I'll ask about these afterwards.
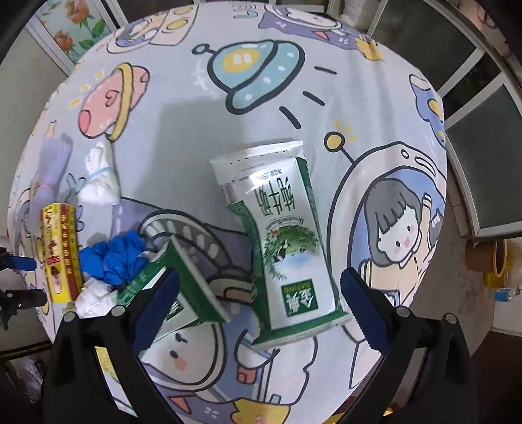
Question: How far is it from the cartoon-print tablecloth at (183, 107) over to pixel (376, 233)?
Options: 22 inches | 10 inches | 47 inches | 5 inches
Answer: 10 inches

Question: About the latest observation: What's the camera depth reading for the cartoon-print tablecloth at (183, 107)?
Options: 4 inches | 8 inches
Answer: 8 inches

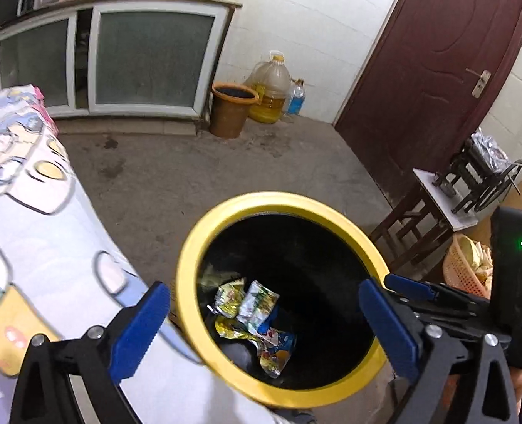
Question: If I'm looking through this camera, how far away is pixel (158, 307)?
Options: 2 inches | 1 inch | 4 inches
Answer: 4 inches

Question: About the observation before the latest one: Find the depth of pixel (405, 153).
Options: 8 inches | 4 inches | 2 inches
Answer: 8 inches

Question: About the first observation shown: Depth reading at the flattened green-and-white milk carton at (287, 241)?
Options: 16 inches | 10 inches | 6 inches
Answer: 6 inches

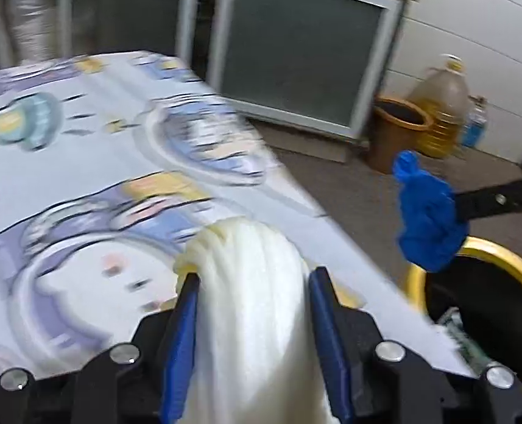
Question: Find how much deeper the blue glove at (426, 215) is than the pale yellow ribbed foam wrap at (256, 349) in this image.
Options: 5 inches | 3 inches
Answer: 5 inches

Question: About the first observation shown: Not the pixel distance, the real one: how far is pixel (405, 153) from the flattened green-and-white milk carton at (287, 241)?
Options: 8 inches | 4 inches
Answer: 8 inches

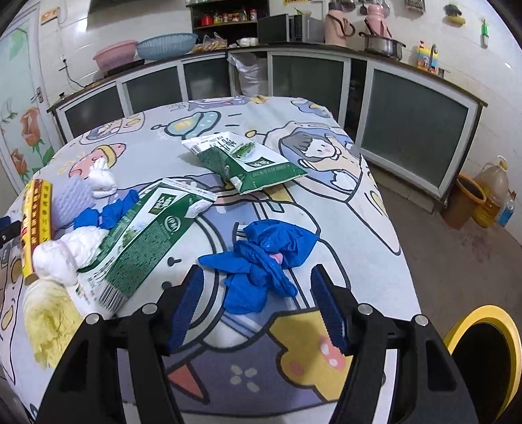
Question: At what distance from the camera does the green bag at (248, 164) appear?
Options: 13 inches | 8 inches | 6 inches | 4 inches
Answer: 8 inches

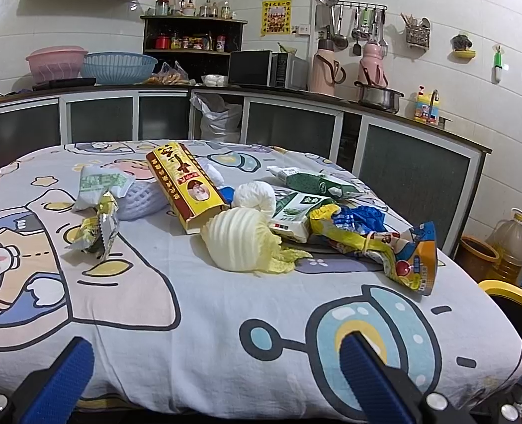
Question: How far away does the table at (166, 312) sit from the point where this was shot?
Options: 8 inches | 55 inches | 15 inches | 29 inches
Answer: 8 inches

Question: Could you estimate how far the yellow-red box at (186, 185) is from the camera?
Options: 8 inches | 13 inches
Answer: 13 inches

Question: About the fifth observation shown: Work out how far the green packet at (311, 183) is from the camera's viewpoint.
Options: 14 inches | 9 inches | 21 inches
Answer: 21 inches

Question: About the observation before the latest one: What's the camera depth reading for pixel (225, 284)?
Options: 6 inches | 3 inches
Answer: 6 inches

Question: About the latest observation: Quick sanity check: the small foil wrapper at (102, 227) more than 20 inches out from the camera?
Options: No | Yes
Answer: No

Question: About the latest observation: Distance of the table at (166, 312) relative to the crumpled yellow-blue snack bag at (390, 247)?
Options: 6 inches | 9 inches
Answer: 9 inches

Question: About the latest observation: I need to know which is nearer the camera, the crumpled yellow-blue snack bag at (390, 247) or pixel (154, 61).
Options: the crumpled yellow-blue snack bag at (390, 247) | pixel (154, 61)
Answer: the crumpled yellow-blue snack bag at (390, 247)

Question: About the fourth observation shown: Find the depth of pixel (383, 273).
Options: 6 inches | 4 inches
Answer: 6 inches

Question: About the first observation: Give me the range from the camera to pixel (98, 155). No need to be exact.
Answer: 6 inches

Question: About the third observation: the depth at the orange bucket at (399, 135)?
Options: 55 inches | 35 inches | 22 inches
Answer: 55 inches

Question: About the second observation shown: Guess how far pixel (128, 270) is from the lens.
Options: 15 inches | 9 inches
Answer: 9 inches

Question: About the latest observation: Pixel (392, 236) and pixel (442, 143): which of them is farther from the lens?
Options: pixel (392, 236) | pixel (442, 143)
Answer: pixel (442, 143)

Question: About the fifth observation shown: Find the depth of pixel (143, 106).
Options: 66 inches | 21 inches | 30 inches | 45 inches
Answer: 66 inches

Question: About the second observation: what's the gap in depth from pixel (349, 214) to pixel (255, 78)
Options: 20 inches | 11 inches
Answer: 11 inches

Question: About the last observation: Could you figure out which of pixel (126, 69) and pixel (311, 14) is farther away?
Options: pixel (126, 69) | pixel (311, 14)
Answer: pixel (311, 14)

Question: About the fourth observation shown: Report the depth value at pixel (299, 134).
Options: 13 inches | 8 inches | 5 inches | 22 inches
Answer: 13 inches

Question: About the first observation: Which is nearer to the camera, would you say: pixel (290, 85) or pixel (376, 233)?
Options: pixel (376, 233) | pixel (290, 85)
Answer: pixel (376, 233)

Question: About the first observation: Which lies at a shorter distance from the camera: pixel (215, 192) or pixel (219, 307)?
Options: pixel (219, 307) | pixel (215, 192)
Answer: pixel (219, 307)

